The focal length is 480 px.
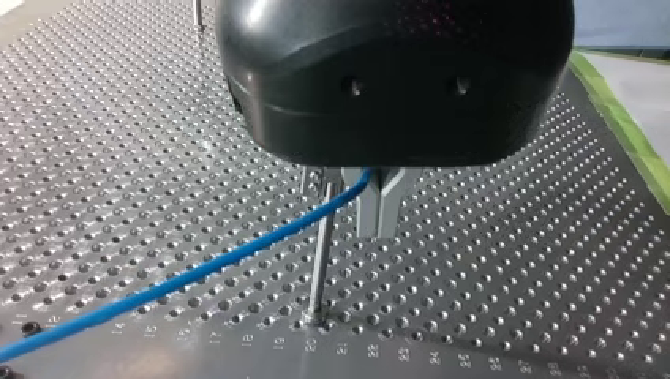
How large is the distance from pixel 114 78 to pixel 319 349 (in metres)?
0.412

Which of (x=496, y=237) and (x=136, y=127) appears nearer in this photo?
(x=496, y=237)

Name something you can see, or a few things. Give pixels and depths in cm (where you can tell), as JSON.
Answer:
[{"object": "slim metal post", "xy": [319, 261], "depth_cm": 28.9}, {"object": "thin blue cable", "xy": [198, 273]}]

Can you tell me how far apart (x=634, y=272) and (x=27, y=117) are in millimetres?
563

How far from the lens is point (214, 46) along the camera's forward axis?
0.643 m

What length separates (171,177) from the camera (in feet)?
1.375

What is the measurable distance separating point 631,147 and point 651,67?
1.110 feet

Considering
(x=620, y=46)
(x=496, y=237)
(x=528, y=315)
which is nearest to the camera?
(x=528, y=315)

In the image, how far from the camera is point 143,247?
1.156ft

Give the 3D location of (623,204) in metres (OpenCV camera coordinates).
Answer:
(0.275, 0.000, 0.469)

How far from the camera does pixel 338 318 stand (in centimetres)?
32.5

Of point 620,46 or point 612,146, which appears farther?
point 620,46

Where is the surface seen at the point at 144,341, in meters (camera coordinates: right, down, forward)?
(-0.119, 0.084, 0.293)

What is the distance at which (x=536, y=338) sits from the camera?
331mm

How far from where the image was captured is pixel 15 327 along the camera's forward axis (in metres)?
0.290

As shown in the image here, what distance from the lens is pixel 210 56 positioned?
2.033 ft

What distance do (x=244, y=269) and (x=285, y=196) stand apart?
90 mm

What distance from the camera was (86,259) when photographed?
33.7 cm
